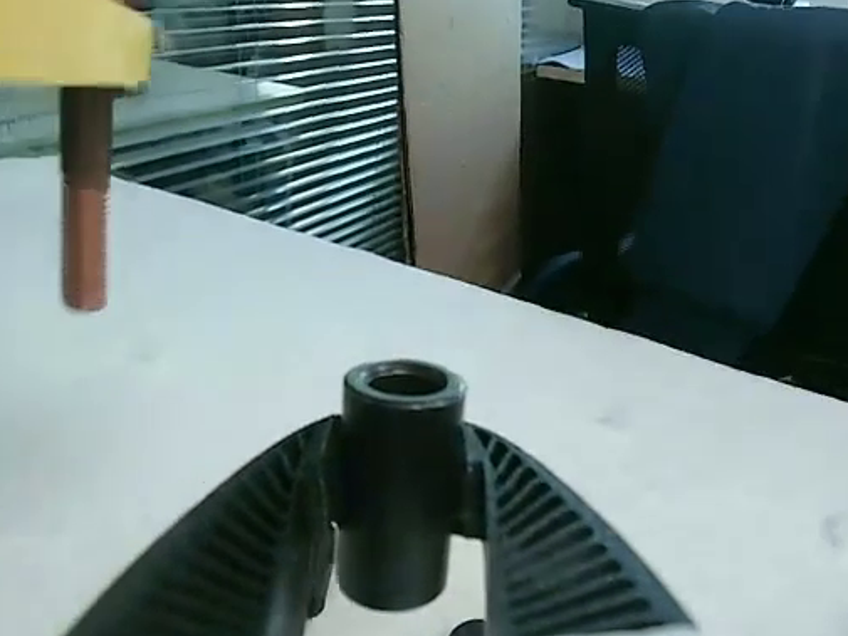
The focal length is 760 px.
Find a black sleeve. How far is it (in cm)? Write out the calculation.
Location: (400, 482)
Opposite edges: (396, 359), (396, 611)
Span in pixels = 611 - 359 = 252 px
Physical span ~ 4.1 cm
Distance = focal length * physical span / span in pixels = 760 * 4.1 / 252 = 12.4 cm
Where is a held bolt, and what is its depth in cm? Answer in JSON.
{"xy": [86, 205], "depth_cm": 15.8}
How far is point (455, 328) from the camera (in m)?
0.51
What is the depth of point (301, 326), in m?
0.49
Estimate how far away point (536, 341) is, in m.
0.50
